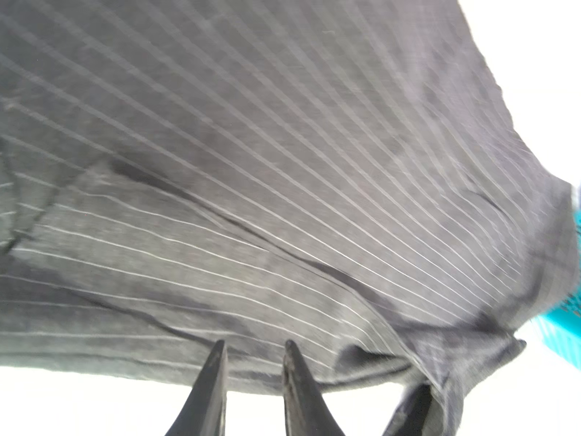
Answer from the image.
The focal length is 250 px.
fingertip distance (the cloth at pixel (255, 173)) (centimeters) = 9.5
